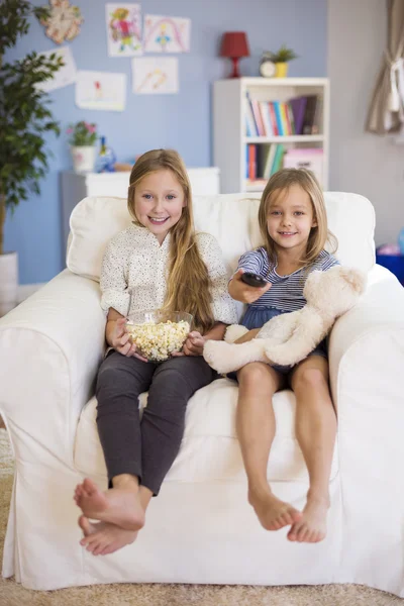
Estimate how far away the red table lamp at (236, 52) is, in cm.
423.4
